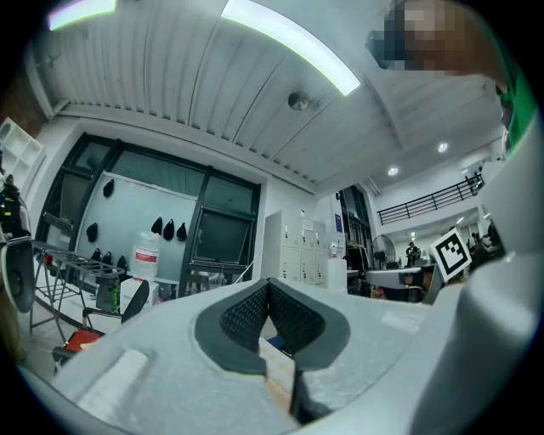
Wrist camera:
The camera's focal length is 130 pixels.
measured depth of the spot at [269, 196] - 7.0 feet
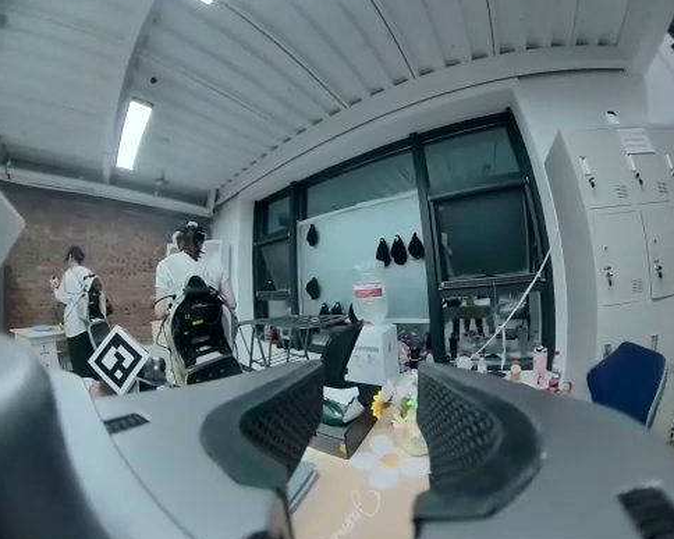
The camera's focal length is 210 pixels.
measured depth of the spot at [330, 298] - 8.0 feet
